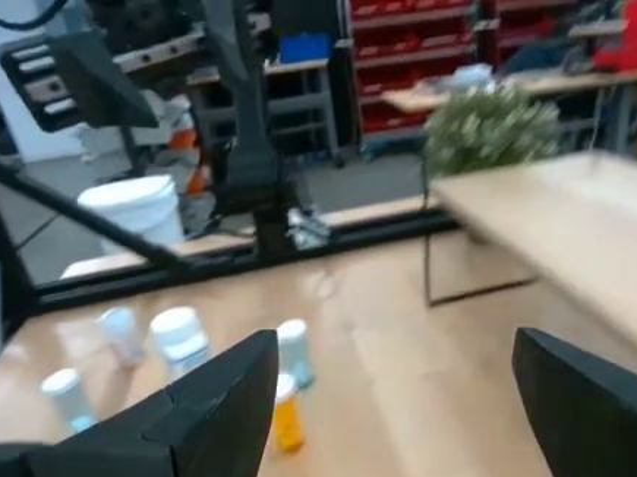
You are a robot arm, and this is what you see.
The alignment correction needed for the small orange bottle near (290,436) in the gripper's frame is 5.8 centimetres to the left and 20.5 centimetres down.
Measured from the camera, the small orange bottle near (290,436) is 37.9 centimetres away.
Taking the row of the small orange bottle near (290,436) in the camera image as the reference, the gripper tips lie above it.
